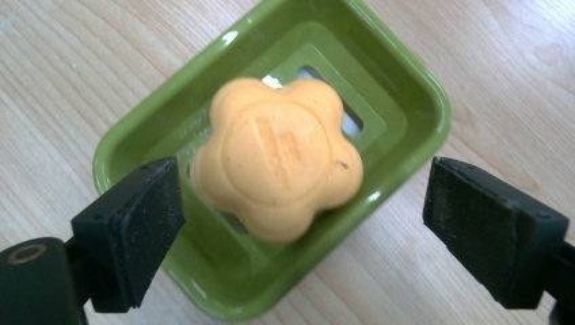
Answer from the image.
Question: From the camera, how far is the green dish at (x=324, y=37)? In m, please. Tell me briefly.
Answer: Depth: 0.137 metres.

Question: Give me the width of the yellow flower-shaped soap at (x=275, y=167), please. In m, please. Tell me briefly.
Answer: I'd estimate 0.062 metres.

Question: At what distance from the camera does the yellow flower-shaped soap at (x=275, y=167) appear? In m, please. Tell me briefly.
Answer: Approximately 0.102 metres.

